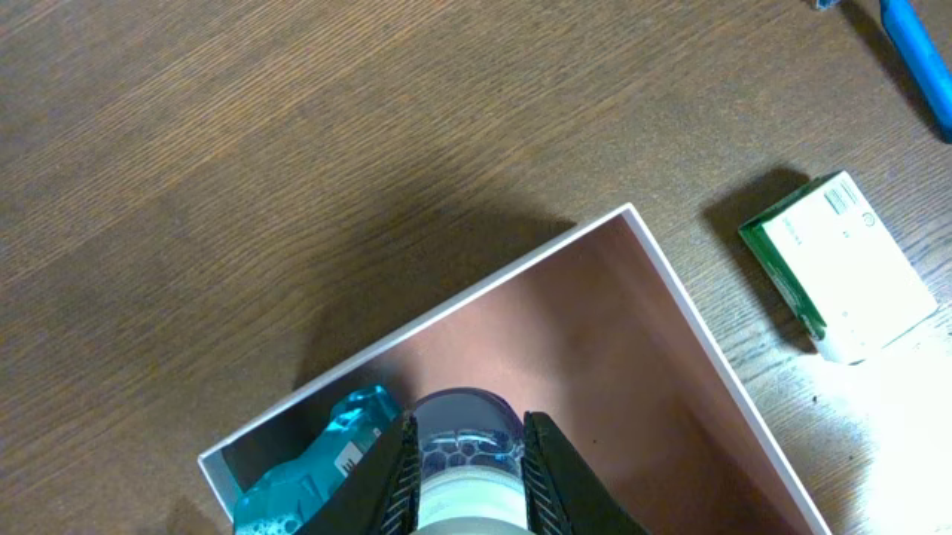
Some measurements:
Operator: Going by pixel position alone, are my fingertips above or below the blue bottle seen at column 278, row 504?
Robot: In the picture, the fingertips are above the blue bottle seen at column 278, row 504.
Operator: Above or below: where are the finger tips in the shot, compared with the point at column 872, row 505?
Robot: The finger tips appear above the point at column 872, row 505 in the shot.
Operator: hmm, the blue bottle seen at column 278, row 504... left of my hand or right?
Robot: Easy: left.
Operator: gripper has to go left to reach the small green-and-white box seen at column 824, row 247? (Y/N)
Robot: N.
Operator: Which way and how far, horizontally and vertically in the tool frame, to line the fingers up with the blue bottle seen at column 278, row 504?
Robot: You'd move 58mm left and 54mm down.
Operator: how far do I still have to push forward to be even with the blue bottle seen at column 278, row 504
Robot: About 26mm.
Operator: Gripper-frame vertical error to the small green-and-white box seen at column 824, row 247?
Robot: It's 25mm down.
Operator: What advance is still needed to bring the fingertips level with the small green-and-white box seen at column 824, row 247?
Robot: That'd be 151mm.
